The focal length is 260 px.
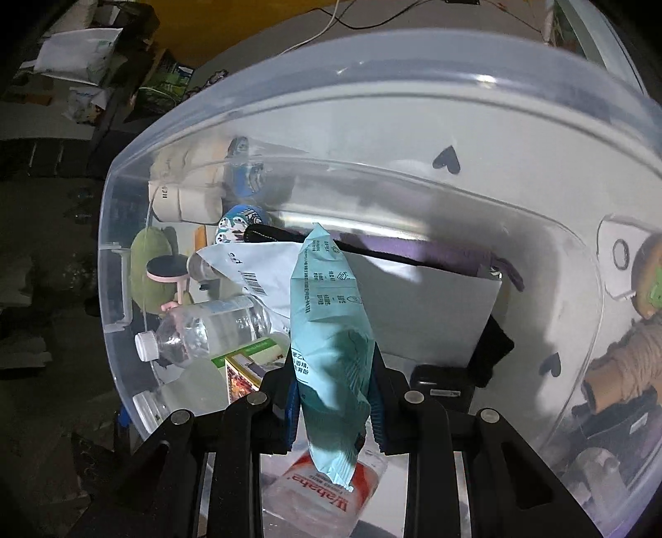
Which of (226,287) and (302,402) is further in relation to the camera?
(226,287)

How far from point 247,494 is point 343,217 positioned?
265 mm

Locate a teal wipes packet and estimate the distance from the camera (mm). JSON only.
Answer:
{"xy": [327, 323], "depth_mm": 90}

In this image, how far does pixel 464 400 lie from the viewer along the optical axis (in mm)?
176

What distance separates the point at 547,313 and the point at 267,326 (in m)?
0.322

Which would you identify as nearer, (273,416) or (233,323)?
(273,416)

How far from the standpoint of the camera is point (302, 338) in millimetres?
89

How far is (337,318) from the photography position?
0.092 m

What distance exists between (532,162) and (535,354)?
0.186 meters

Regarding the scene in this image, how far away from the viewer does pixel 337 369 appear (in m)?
0.086

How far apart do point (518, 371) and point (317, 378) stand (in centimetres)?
22.3

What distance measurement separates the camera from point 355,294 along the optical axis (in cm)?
10.3

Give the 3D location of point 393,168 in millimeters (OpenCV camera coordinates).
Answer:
(62, -120, 240)

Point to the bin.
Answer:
[372, 87]

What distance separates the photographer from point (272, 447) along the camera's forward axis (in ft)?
0.222

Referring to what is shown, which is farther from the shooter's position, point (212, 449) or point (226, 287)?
point (226, 287)

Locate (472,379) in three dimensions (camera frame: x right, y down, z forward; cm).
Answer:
(11.4, 7.8, 17.7)

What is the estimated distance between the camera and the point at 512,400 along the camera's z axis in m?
0.196

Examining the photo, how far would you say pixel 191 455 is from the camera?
0.055 meters
